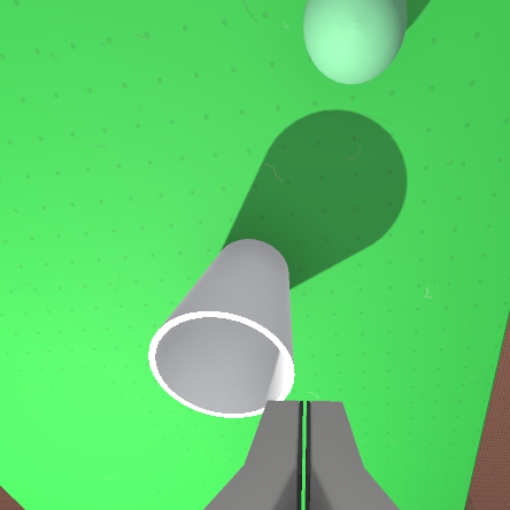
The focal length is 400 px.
Which one are the fingertips closer to: the spot at (497,225) or the cup? Answer: The cup.
What's the left/right, up/down, in/out move that gets the jaws onto the ball (centimetres)? Answer: Go 1.8 cm to the right, 10.5 cm up and 10.4 cm forward.
In the image seen by the wrist camera, must the arm shift upward or downward to aim at the spot at (231,101)? Answer: Up, as the camera sees it.
